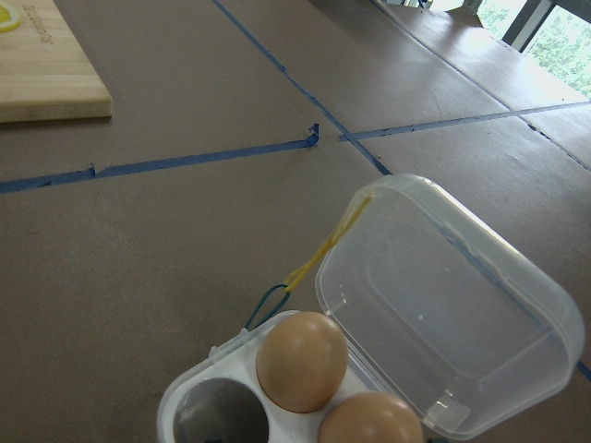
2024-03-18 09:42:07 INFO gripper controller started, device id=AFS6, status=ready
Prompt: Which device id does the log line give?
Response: AFS6

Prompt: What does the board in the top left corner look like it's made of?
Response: It looks like it's made of light-coloured wood.

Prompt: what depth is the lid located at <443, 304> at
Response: 0.217 m

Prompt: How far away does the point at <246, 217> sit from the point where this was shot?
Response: 0.327 m

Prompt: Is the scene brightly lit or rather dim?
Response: The scene is rather dim, with brighter daylight showing in the top right corner.

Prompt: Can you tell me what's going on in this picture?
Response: An open plastic container holding brown eggs sits on a brown surface marked with blue tape, with part of a wooden board in the top left corner.

